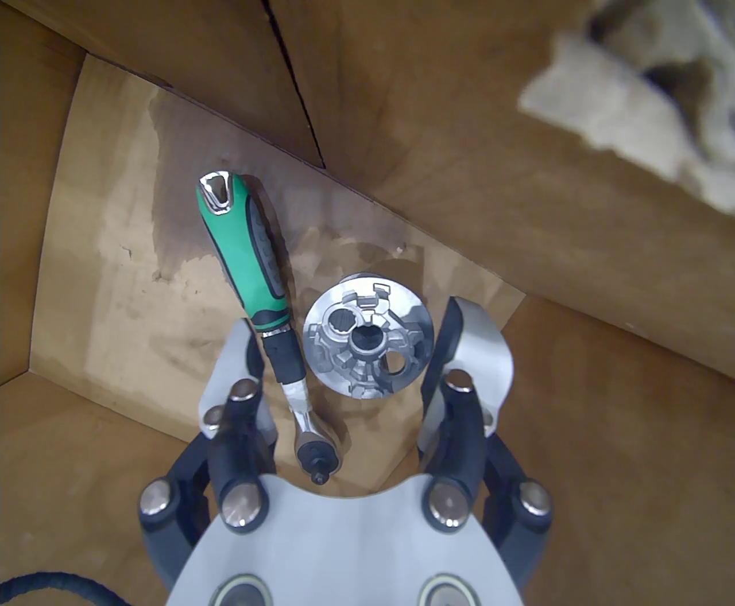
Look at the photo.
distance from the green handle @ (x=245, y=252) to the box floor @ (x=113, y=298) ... 10.6 centimeters
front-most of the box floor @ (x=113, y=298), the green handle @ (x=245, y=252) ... the green handle
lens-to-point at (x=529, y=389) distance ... 14.0 centimeters
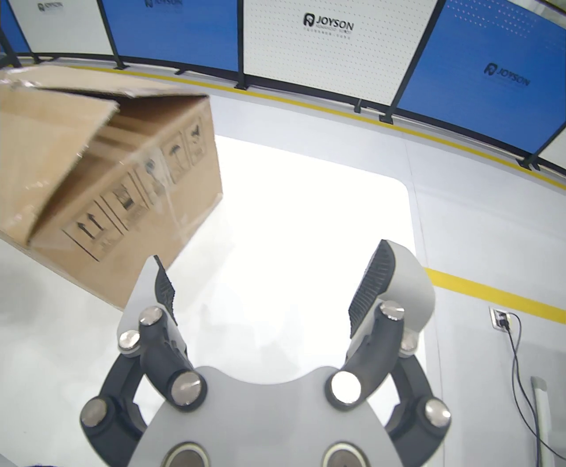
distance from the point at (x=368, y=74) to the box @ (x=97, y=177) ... 236.4 centimeters
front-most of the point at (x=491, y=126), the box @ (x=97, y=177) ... the box @ (x=97, y=177)
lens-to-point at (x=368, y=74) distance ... 179.0 centimeters
